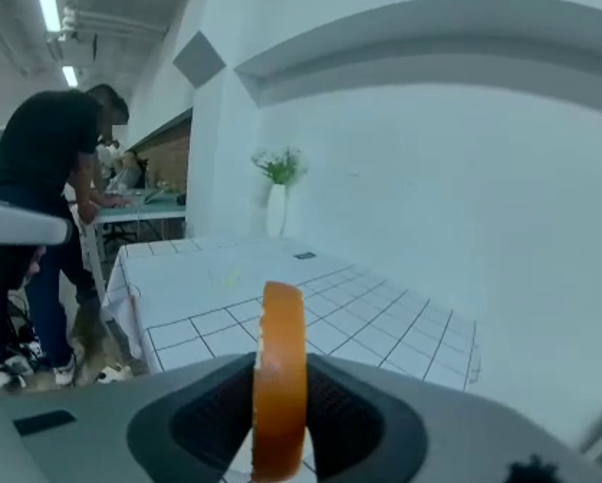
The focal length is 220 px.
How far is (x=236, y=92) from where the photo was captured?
86.3 centimetres

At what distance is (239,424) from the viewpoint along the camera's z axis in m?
0.08

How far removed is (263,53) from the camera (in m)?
0.68

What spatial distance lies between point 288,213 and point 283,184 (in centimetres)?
12.7

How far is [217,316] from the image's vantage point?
0.34m

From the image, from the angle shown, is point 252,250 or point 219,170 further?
point 219,170

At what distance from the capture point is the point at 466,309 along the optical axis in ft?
1.61

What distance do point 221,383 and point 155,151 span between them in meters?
3.26

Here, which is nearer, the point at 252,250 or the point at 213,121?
the point at 252,250

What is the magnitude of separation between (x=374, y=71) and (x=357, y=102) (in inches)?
4.56

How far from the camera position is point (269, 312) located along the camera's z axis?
0.10m

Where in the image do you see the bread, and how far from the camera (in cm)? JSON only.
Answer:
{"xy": [282, 375], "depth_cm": 8.4}

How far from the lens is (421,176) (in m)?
0.54

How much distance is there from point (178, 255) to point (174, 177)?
6.061ft

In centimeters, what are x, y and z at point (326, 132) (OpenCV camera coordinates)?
(9.6, -38.5, 72.7)

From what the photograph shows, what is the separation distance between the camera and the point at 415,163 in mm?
546

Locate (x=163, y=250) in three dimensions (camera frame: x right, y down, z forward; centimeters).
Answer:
(-39.4, 2.6, 55.0)

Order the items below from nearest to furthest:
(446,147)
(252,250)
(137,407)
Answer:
(137,407) → (446,147) → (252,250)
